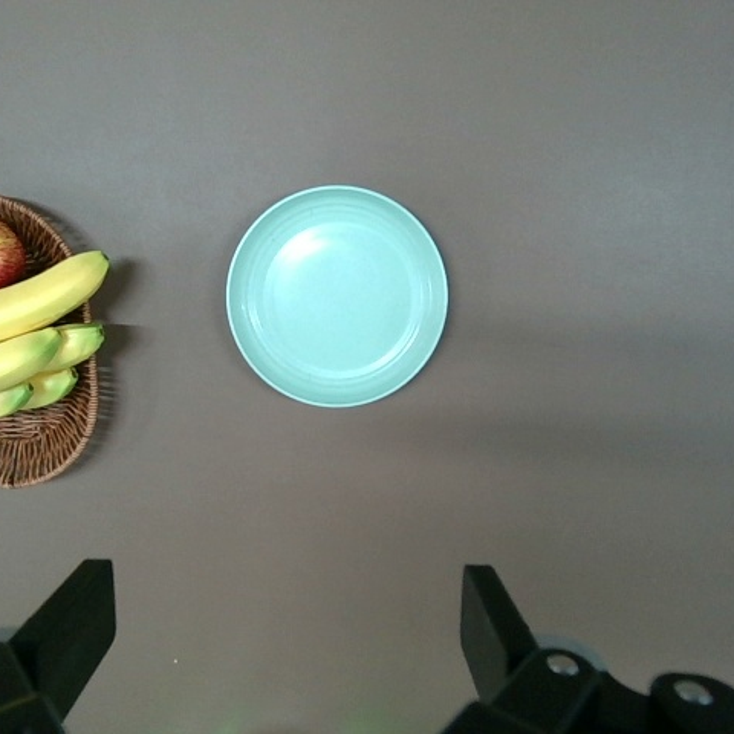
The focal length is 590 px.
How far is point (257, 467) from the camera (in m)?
0.595
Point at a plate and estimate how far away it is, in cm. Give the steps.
Location: (337, 283)
Opposite edges: (227, 295), (447, 295)
Span in the image = 447 − 227 = 220 px
Physical span ≈ 19.8 cm
Depth = focal length × physical span / span in the image = 590 × 19.8 / 220 = 53.1 cm
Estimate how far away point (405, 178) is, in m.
0.531
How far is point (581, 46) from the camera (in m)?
0.502
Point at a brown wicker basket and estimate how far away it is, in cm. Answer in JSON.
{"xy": [23, 450], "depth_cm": 58.6}
